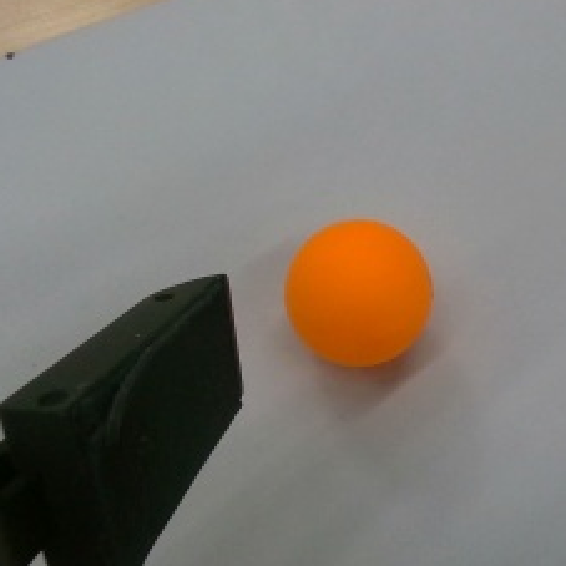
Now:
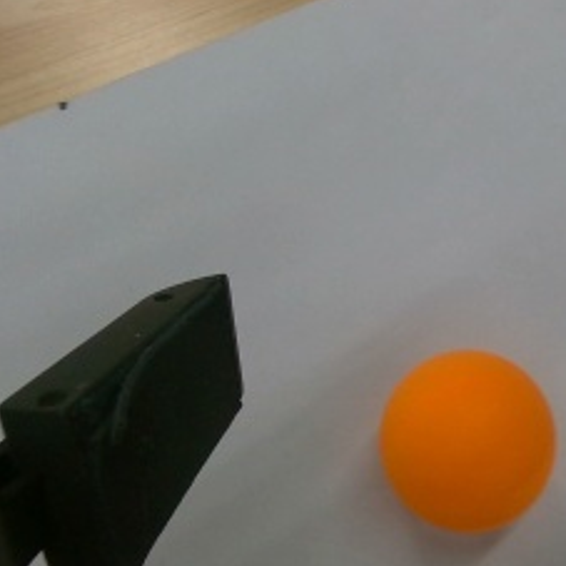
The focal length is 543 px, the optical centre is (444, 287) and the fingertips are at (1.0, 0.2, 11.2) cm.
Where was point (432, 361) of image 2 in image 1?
[332, 231]
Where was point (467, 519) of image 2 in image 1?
[360, 352]
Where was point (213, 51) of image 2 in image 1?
[149, 13]
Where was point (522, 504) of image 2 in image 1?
[409, 342]
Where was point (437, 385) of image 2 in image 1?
[333, 243]
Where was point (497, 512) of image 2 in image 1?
[388, 348]
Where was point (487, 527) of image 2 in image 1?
[378, 360]
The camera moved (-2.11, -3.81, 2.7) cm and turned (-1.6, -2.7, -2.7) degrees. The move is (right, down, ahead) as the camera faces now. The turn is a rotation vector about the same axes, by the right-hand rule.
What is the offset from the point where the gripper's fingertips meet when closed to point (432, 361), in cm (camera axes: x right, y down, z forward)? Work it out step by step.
Match in image 1: (332, 231)
Lens distortion: small
With the camera's turn undone = (332, 231) rotated by (1.6, 2.7, 2.7) degrees = (361, 212)
Shift in y = 212 - 361 = -149 px
Pixels from centre = 212 - 287 = -75 px
Depth = (focal length * move down - pixels from centre * move ahead) / shift = (543 * (-3.81) - (-75) * 2.7) / (-149) = (-2068.83 - (-202.5)) / (-149) = -1866.33 / (-149) = 12.5 cm
Right of the camera = (x - centre x) * depth / focal length = (432 - 444) * 12.5 / 543 = -0.3 cm
Down from the camera = (y - centre y) * depth / focal length = (361 - 287) * 12.5 / 543 = 1.7 cm
From the fingertips = (right, down, depth) - fingertips = (-0.3, 1.7, 12.5) - (1.0, 0.2, 11.2) = (-1.3, 1.5, 1.3) cm
Between the fingers? no
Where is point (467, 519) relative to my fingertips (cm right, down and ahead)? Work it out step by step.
Match in image 1: (360, 352)
Lens distortion: small
With the camera's turn undone = (360, 352) rotated by (1.6, 2.7, 2.7) degrees = (384, 333)
Shift in y = 333 - 519 = -186 px
Pixels from centre = 333 - 287 = 46 px
Depth = (focal length * move down - pixels from centre * move ahead) / shift = (543 * (-3.81) - 46 * 2.7) / (-186) = (-2068.83 - 124.2) / (-186) = -2193.03 / (-186) = 11.8 cm
Right of the camera = (x - centre x) * depth / focal length = (467 - 444) * 11.8 / 543 = 0.5 cm
Down from the camera = (y - centre y) * depth / focal length = (519 - 287) * 11.8 / 543 = 5.0 cm
From the fingertips = (right, down, depth) - fingertips = (0.5, 5.0, 11.8) - (1.0, 0.2, 11.2) = (-0.5, 4.8, 0.6) cm
Between the fingers? no
